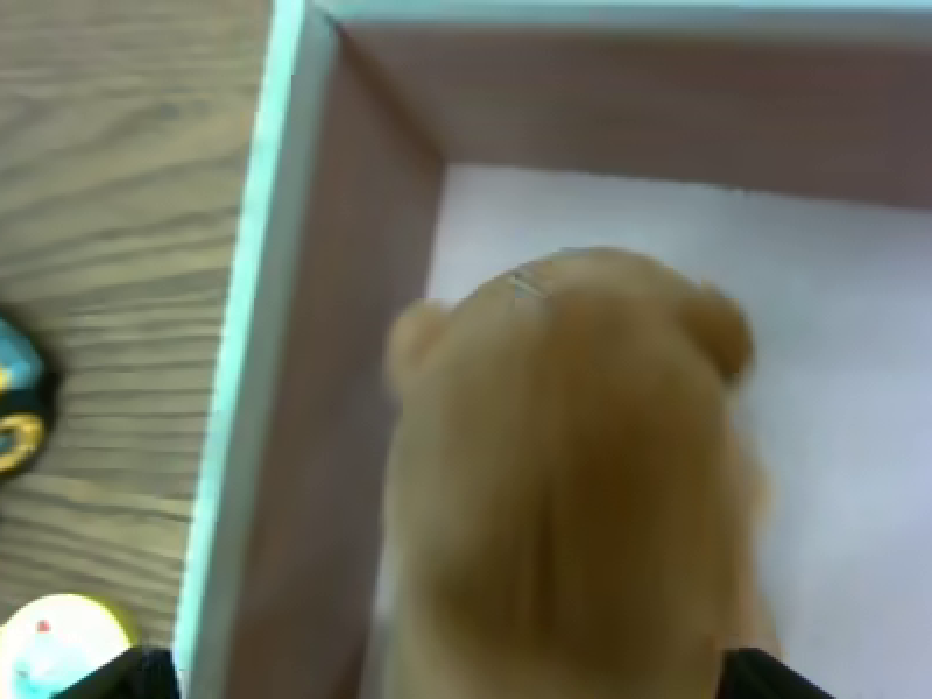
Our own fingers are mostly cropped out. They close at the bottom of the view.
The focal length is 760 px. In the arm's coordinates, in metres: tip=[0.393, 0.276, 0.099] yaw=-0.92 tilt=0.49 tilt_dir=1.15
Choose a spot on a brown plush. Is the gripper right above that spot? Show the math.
Brown plush: pixel (576, 485)
Where the gripper would land: (476, 631)
Gap right in the picture ~ 0.016 m
Gap up in the picture ~ 0.024 m
Picture right, in the arm's axes = (cos(yaw), sin(yaw)) = (cos(-0.92), sin(-0.92)) = (0.606, -0.796)
Picture up, in the arm's axes = (-sin(yaw), cos(yaw)) = (0.796, 0.606)
Move = gap right * picture right + gap up * picture up = 0.016 * (0.606, -0.796) + 0.024 * (0.796, 0.606) = (0.029, 0.002) m
Target = tip + move = (0.393, 0.276) + (0.029, 0.002) = (0.422, 0.278) m
Length of the move = sqrt(0.029**2 + 0.002**2) = 0.029 m
Lined up (within 0.02 m)? 0.029 >= 0.02, so no
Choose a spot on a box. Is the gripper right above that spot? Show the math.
Box: pixel (902, 171)
Where the gripper would land: (476, 631)
Gap right in the picture ~ 0.078 m
Gap up in the picture ~ 0.086 m
Picture right, in the arm's axes = (cos(yaw), sin(yaw)) = (cos(-0.92), sin(-0.92)) = (0.606, -0.796)
Picture up, in the arm's axes = (-sin(yaw), cos(yaw)) = (0.796, 0.606)
Move = gap right * picture right + gap up * picture up = 0.078 * (0.606, -0.796) + 0.086 * (0.796, 0.606) = (0.116, -0.010) m
Target = tip + move = (0.393, 0.276) + (0.116, -0.010) = (0.509, 0.266) m
Length of the move = sqrt(0.116**2 + (-0.010)**2) = 0.116 m
Lined up (within 0.02 m)? 0.116 >= 0.02, so no
